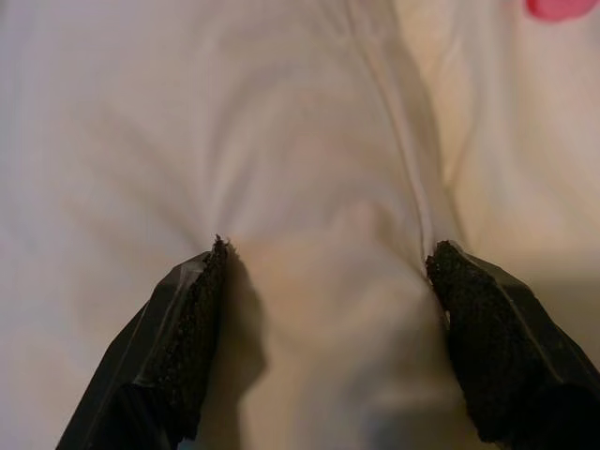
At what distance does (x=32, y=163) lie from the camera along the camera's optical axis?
12.2 cm

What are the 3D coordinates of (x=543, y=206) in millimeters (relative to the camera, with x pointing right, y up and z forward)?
(86, 5, 134)

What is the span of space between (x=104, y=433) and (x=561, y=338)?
8.1 cm

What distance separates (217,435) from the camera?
0.271 feet

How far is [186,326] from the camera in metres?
0.08

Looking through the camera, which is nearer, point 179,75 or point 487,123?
point 179,75

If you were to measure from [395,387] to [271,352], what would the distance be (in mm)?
30

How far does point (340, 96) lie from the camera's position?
0.413 feet

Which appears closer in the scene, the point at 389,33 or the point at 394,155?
the point at 394,155

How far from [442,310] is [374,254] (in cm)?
2.3

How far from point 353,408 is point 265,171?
6.7cm

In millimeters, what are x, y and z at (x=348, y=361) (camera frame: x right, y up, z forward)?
(11, -32, 86)

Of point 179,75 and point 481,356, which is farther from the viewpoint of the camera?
point 179,75

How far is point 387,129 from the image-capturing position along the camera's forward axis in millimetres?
126

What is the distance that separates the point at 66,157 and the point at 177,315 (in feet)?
0.26

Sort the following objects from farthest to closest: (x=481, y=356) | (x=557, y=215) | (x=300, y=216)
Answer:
(x=557, y=215), (x=300, y=216), (x=481, y=356)

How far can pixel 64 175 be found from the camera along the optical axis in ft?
0.39

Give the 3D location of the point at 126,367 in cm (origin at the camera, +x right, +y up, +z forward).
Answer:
(-3.1, -2.6, 6.7)

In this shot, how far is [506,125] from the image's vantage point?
0.15 meters

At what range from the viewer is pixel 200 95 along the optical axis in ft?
0.40

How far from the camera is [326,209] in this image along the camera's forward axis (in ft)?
0.35

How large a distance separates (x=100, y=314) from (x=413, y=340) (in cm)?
8.3

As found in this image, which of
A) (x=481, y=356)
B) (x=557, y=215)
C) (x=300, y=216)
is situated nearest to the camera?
(x=481, y=356)
